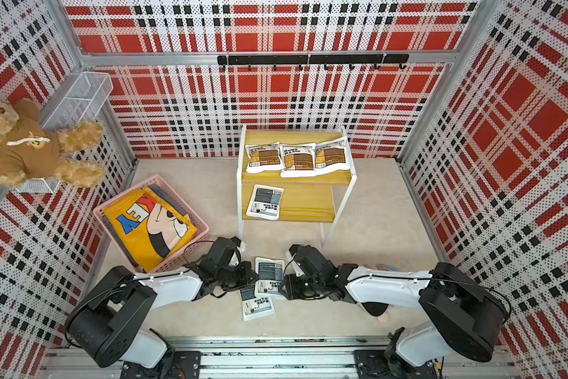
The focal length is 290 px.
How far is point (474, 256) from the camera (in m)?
0.887
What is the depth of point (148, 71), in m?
0.969
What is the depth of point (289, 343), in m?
0.815
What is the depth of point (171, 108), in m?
1.092
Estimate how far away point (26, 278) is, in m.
0.707
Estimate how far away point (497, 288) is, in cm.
80.2
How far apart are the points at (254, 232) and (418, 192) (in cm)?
70.7
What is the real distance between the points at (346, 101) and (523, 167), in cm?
55.6
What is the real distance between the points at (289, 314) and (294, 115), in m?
0.720
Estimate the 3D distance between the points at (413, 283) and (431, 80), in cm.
80.9
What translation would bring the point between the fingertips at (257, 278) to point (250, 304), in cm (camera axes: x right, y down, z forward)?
-2.2, 6.4, -3.9
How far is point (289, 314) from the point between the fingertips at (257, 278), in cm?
13.7
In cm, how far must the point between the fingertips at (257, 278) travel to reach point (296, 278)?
14.2
